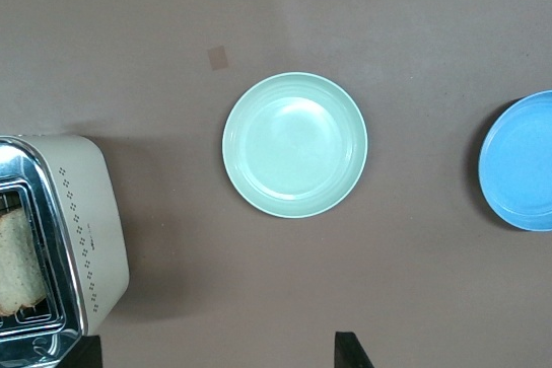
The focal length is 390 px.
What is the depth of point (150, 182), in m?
0.570
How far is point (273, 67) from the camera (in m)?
0.546
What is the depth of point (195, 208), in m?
0.576
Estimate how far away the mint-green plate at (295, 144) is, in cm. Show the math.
Actual span ≈ 19.9 cm
Edges: (294, 73), (294, 217)
Apparent span = 217 − 73 = 144 px
Distance from the camera = focal length × actual span / apparent span = 390 × 19.9 / 144 = 53.9 cm
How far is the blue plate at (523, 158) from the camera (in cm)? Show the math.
Actual span ≈ 18.2 cm
Edges: (523, 99), (523, 228)
Apparent span = 228 − 99 = 129 px
Distance from the camera = focal length × actual span / apparent span = 390 × 18.2 / 129 = 55.0 cm
